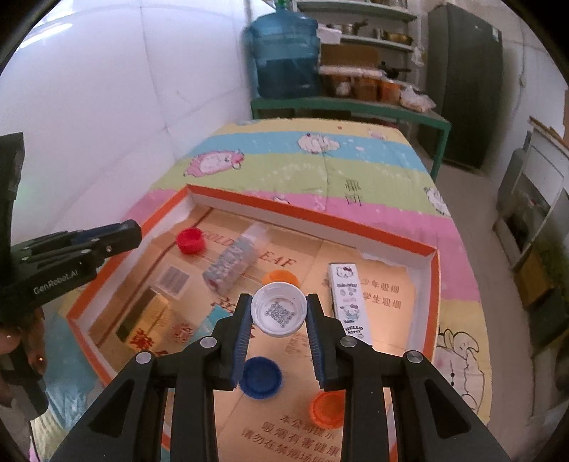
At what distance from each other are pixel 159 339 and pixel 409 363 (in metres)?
0.184

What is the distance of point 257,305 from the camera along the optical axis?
4.64 inches

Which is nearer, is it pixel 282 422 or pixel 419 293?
pixel 282 422

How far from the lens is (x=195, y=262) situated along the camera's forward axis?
0.207 m

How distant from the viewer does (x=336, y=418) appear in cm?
10.7

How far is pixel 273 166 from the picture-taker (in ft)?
1.110

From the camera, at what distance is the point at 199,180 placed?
334 mm

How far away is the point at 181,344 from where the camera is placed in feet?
0.504

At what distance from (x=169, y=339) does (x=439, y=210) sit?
35.3 centimetres

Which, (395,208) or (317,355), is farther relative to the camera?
(395,208)

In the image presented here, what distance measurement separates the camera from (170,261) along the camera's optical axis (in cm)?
20.9

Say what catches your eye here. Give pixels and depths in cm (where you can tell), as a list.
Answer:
- clear glittery box [231,263]
- white cap [279,313]: 11.9 cm
- blue cap [261,377]: 12.9 cm
- red cap [190,240]: 22.3 cm
- gold box [142,316]: 15.4 cm
- white Hello Kitty box [349,299]: 16.0 cm

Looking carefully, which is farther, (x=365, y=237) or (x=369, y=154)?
(x=369, y=154)

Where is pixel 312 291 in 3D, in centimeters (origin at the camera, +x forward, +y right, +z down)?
(18.0, 2.8, 4.1)

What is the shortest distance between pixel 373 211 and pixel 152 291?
0.839 ft

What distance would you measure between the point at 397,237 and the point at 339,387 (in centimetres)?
15.2

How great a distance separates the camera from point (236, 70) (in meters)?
0.569

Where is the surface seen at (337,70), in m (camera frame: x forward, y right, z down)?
(0.635, 0.224, -0.672)
